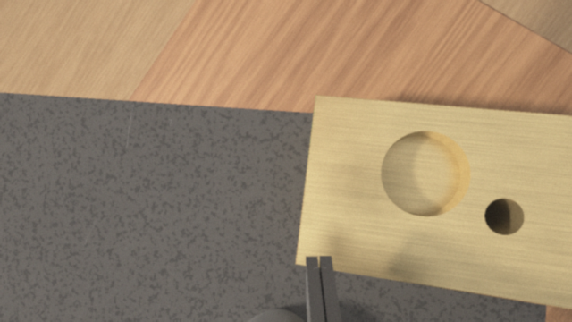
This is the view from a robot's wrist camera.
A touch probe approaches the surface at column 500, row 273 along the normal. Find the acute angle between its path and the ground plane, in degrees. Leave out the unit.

90

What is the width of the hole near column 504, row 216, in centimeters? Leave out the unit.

1.6

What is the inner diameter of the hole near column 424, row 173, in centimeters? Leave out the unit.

4.0

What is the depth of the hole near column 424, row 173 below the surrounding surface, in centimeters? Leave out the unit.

2.0

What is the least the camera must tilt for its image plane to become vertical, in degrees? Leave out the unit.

79

